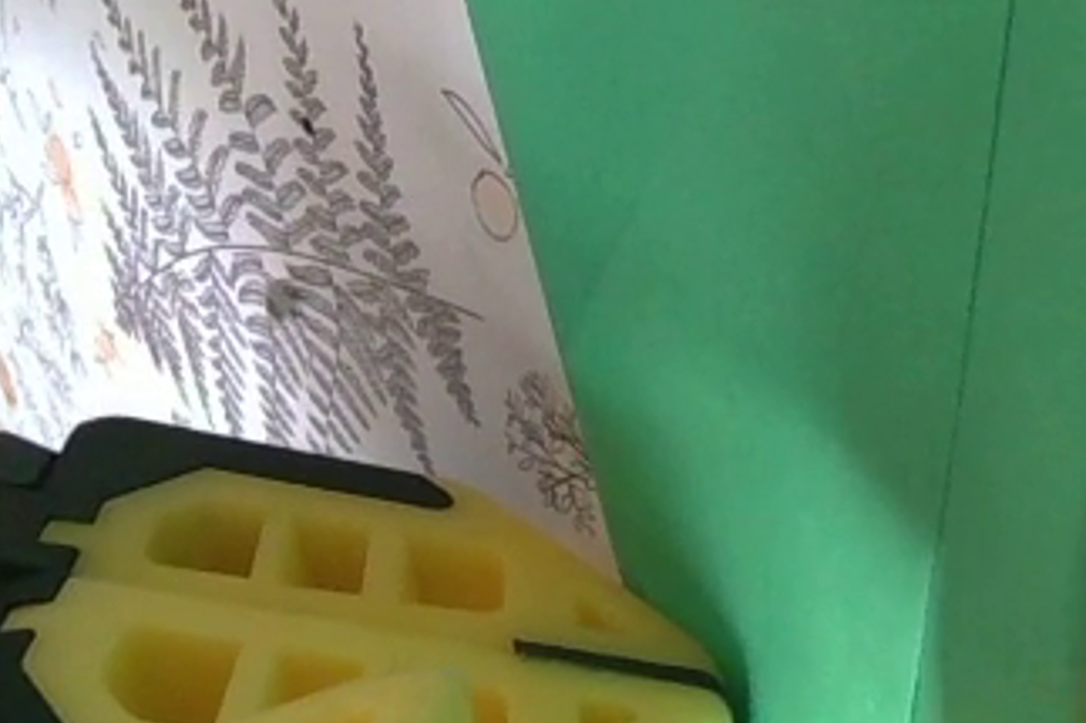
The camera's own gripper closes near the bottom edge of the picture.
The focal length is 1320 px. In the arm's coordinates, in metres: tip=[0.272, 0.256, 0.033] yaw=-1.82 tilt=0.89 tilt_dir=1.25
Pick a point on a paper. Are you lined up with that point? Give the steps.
Paper: pixel (852, 156)
Where the gripper would land if it went straight down: (879, 614)
Error right in the picture ≈ -0.005 m
Error up in the picture ≈ 0.036 m
Picture right, in the arm's axes = (cos(yaw), sin(yaw)) = (cos(-1.82), sin(-1.82)) = (-0.247, -0.969)
Picture up, in the arm's axes = (-sin(yaw), cos(yaw)) = (0.969, -0.247)
Move = error right × picture right + error up × picture up = -0.005 × (-0.247, -0.969) + 0.036 × (0.969, -0.247) = (0.036, -0.004) m
Goal = tip + move = (0.272, 0.256) + (0.036, -0.004) = (0.308, 0.252) m
Length of the move = √(0.036² + (-0.004)²) = 0.036 m
Lined up (within 0.02 m)? 0.036 ≥ 0.02, so no
